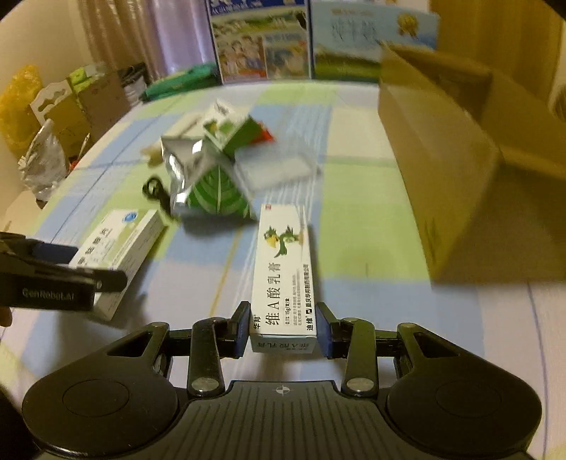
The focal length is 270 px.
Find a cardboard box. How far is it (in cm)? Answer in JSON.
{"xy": [282, 320], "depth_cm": 13.0}
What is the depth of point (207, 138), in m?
0.339
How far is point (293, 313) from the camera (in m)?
0.133
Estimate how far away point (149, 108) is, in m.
0.532
